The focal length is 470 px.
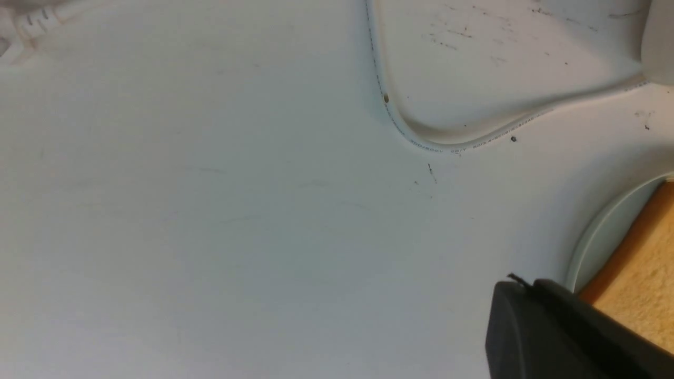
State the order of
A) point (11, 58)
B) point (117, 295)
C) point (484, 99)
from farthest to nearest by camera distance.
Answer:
point (484, 99) > point (117, 295) > point (11, 58)

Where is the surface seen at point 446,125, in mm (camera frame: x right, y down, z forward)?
(70, -46, 313)

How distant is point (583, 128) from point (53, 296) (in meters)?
0.357

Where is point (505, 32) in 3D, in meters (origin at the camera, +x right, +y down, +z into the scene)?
(0.109, -0.108, 0.315)

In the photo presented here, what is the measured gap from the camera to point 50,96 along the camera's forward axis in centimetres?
27.1

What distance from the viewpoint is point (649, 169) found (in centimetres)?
34.3

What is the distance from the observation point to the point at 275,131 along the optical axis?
0.966ft

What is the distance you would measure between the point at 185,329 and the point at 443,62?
23.5cm

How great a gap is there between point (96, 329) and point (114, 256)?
0.046m

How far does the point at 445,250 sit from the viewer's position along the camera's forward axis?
1.054ft

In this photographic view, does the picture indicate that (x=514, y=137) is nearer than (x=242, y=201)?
No

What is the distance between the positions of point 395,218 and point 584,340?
223 mm

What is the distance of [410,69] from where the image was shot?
306 millimetres

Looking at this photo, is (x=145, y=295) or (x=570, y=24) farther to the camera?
(x=570, y=24)

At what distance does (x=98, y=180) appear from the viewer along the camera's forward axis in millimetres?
279

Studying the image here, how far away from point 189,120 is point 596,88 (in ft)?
0.894

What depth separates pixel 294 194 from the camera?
11.81 inches

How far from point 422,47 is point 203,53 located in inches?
5.37

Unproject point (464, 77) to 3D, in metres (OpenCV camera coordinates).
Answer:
(0.082, -0.077, 0.313)

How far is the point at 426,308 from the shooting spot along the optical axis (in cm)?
32.3

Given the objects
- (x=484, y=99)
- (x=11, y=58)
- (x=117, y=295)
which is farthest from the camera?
(x=484, y=99)

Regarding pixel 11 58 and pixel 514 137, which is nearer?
pixel 11 58

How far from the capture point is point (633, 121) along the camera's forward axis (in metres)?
0.338
